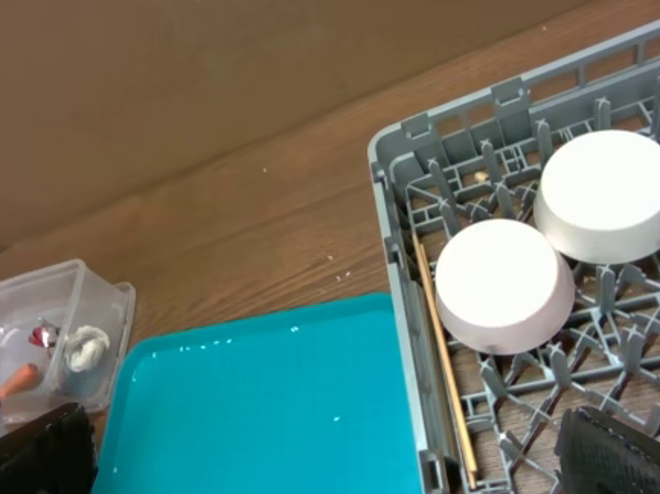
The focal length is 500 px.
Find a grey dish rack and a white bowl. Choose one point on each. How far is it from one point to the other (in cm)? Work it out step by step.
Grey dish rack: at (651, 316), depth ~ 40.2 cm
White bowl: at (610, 205), depth ~ 39.0 cm
Difference across the image ~ 9.9 cm
Depth difference = 40.2 - 39.0 = 1.2 cm
Total distance = sqrt(difference across the image**2 + depth difference**2) = sqrt(9.9**2 + 1.2**2) = 10.0 cm
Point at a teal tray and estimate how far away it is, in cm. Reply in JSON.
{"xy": [258, 438], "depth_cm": 53.2}
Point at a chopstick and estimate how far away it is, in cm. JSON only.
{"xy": [419, 250], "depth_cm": 53.0}
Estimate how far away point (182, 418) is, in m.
0.590
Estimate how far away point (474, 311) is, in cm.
39.6
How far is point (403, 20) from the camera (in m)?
0.624
